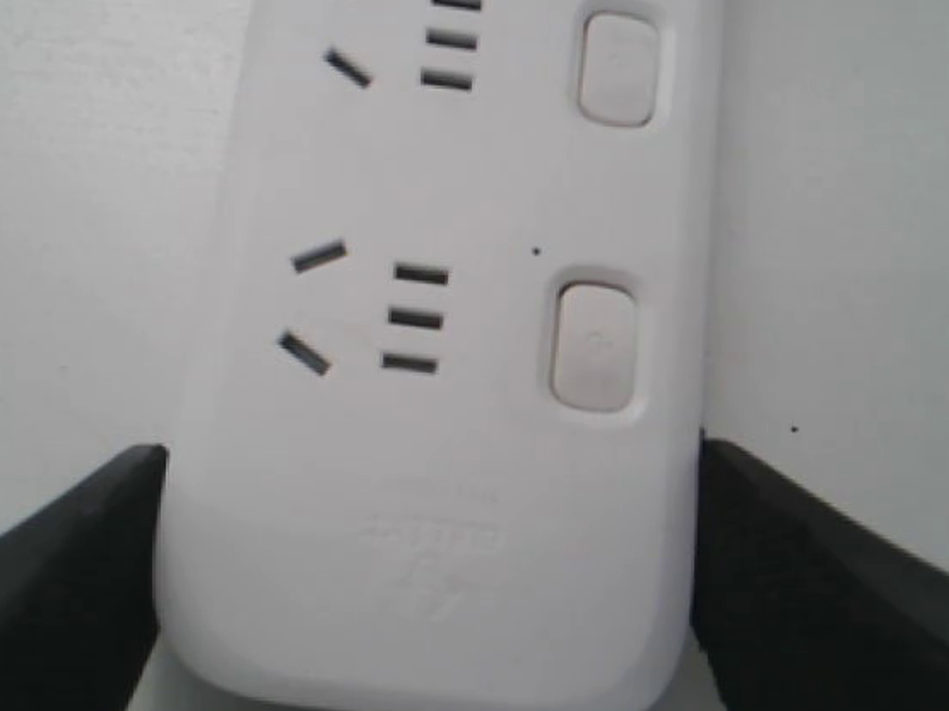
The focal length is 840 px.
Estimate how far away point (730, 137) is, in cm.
15.1
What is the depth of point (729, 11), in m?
0.16
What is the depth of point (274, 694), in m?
0.10
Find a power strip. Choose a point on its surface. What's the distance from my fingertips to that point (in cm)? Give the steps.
Where the fingertips would meet: pixel (434, 538), depth ≈ 12.0 cm
Power strip: pixel (428, 518), depth ≈ 10.4 cm
Forward = object depth - fingertip depth = 10.4 - 12.0 = -1.6 cm
Right of the fingertips ≈ -0.1 cm
Down from the fingertips ≈ -0.7 cm
Straight-line distance = √(forward² + right² + down²) = √((-1.6)² + (-0.1)² + (-0.7)²) = 1.7 cm
